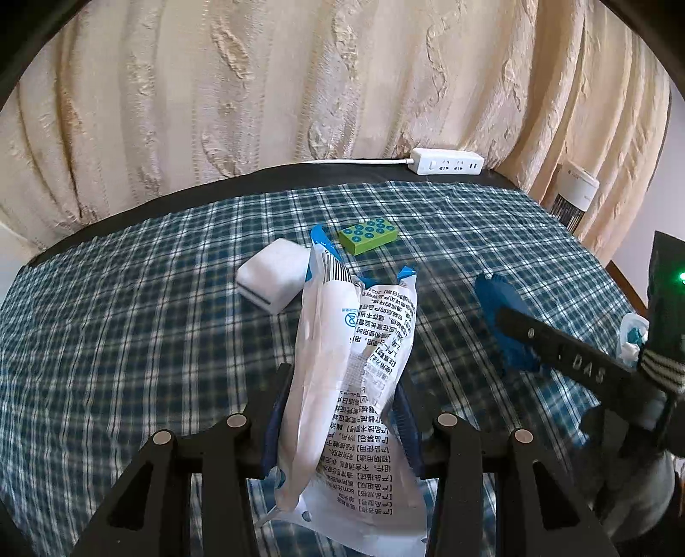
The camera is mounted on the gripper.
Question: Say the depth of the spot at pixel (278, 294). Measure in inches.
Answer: Around 7.9 inches.

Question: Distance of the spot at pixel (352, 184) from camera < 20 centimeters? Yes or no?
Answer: No.

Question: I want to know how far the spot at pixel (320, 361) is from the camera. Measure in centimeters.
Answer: Around 8.7 centimeters.

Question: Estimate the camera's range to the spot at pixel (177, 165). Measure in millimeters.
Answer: Around 315 millimeters.

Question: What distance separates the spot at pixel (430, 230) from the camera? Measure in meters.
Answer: Around 0.307 meters.

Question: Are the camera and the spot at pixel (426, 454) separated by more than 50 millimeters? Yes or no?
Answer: Yes.

